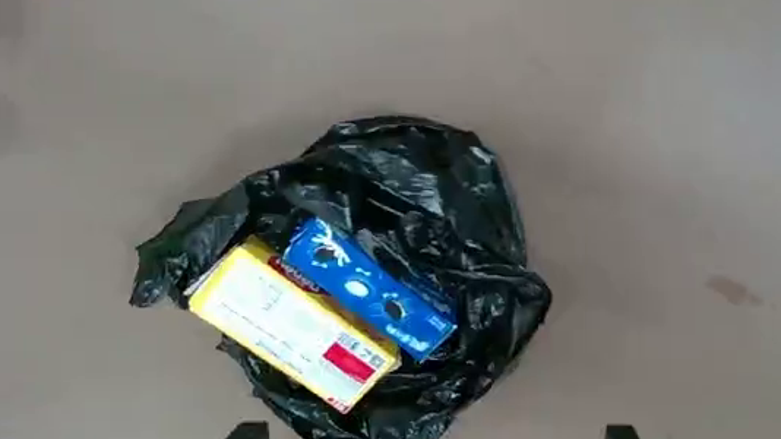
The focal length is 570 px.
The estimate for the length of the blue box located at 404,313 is 17.6 centimetres.
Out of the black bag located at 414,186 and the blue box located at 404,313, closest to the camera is the black bag.
